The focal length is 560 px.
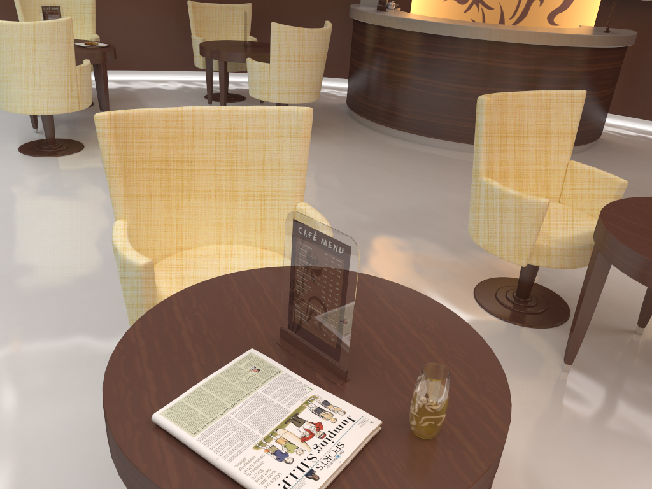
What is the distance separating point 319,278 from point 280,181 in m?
1.00

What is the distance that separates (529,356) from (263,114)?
60.5 inches

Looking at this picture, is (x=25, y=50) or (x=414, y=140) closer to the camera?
(x=25, y=50)

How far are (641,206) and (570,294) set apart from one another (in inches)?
31.6

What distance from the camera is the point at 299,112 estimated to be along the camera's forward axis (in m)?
1.99

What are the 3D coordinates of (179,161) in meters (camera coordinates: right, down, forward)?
(-0.53, -0.30, 2.03)

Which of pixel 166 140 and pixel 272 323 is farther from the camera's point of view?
pixel 166 140

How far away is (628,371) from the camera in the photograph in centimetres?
243

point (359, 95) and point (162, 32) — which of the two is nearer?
point (359, 95)

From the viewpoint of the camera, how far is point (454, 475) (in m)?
1.00

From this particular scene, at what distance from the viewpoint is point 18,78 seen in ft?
12.9

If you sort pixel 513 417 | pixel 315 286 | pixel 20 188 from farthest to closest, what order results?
pixel 20 188 > pixel 513 417 > pixel 315 286

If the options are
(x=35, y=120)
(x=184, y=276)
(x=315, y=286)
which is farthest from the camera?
(x=35, y=120)

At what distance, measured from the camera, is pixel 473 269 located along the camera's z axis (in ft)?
10.4

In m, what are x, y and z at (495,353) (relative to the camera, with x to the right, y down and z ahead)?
(0.75, 0.48, 2.48)

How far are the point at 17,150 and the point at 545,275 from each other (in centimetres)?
395

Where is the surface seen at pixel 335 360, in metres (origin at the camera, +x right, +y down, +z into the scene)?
(0.02, 0.25, 1.21)

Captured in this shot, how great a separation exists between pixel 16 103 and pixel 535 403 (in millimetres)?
3898

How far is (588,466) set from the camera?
6.36 ft

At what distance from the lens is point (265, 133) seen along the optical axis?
2072mm

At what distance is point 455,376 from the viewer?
1250mm

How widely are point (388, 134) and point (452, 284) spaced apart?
2915 millimetres

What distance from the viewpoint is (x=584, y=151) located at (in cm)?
559
